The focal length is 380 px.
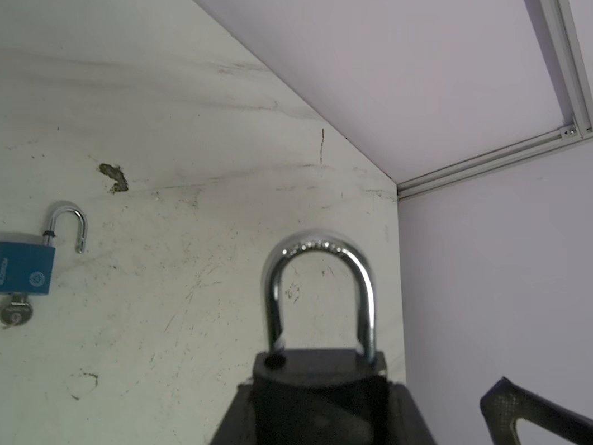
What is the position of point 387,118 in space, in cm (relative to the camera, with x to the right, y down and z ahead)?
(17.9, -19.0, 71.1)

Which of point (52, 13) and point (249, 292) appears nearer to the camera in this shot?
point (52, 13)

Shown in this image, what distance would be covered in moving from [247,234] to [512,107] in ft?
1.743

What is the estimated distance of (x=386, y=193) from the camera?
816 millimetres

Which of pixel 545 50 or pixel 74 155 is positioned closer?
pixel 74 155

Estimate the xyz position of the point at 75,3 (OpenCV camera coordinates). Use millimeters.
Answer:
(-221, -207, 383)

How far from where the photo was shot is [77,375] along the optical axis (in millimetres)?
324

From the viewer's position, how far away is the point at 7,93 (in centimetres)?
32.6

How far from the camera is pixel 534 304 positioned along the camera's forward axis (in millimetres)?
654

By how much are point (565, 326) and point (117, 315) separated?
668mm

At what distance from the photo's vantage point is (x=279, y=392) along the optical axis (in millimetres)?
88

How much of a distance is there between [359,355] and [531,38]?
621 millimetres

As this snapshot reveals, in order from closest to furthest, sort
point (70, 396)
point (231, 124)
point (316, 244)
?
1. point (316, 244)
2. point (70, 396)
3. point (231, 124)

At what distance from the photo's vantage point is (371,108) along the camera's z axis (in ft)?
2.266

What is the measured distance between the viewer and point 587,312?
0.596 m

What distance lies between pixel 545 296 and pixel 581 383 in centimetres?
13.4

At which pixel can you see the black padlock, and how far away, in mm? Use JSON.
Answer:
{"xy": [318, 421], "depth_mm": 88}

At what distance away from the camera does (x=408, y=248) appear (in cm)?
86.1
